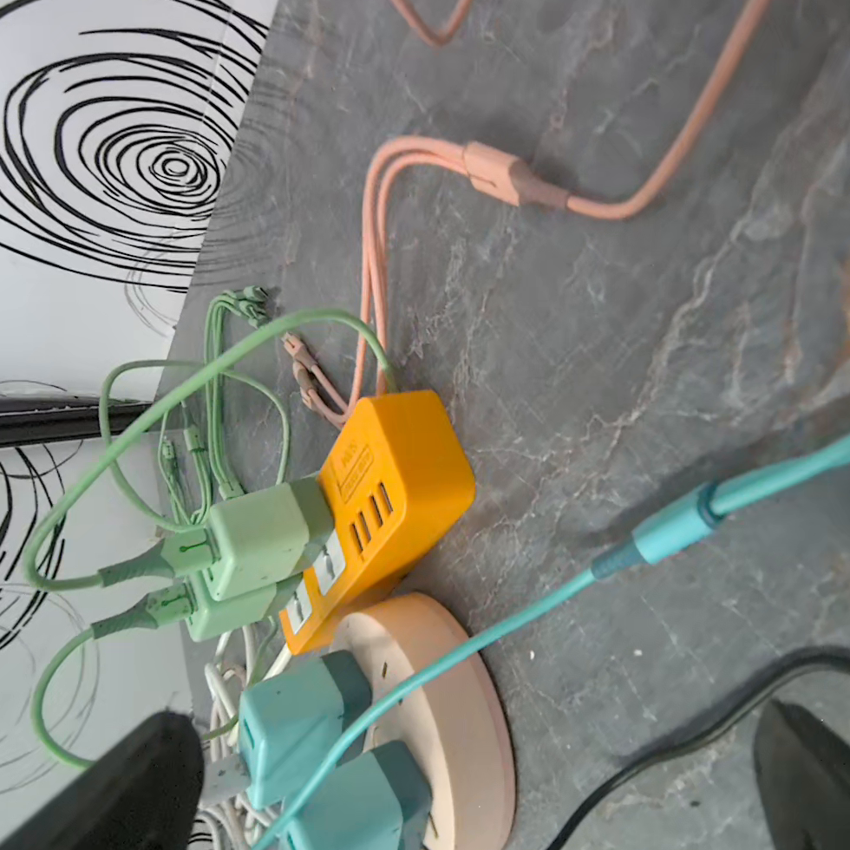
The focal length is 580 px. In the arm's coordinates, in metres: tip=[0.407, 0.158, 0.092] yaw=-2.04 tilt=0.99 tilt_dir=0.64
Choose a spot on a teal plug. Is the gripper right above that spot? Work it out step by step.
Teal plug: at (352, 842)
Spot straight below the gripper: (731, 604)
Offset right in the image ≈ -0.088 m
Offset up in the image ≈ -0.087 m
Image right, in the arm's axes = (cos(yaw), sin(yaw)) = (cos(-2.04), sin(-2.04)) = (-0.452, -0.892)
Image up, in the arm's axes = (-sin(yaw), cos(yaw)) = (0.892, -0.452)
Move = offset right · image right + offset up · image up = -0.088 · (-0.452, -0.892) + (-0.087) · (0.892, -0.452) = (-0.038, 0.118) m
Target = tip + move = (0.407, 0.158) + (-0.038, 0.118) = (0.369, 0.276) m
Distance to move = √((-0.038)² + 0.118²) = 0.124 m
Lined up (within 0.02 m)? 0.124 ≥ 0.02, so no
